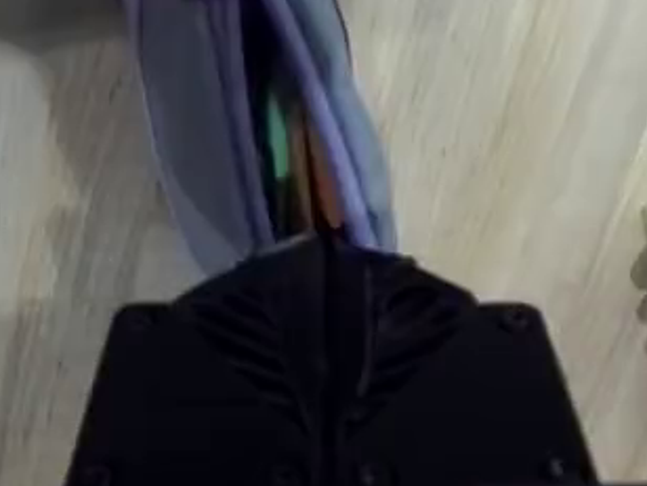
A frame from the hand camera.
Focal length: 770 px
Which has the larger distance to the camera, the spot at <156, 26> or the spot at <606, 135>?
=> The spot at <606, 135>
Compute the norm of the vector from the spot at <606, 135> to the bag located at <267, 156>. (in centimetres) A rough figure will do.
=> 22cm
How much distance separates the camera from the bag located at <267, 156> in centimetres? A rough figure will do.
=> 23cm
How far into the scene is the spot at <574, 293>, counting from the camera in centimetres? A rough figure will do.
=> 40cm
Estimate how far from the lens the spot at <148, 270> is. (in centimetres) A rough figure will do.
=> 33cm
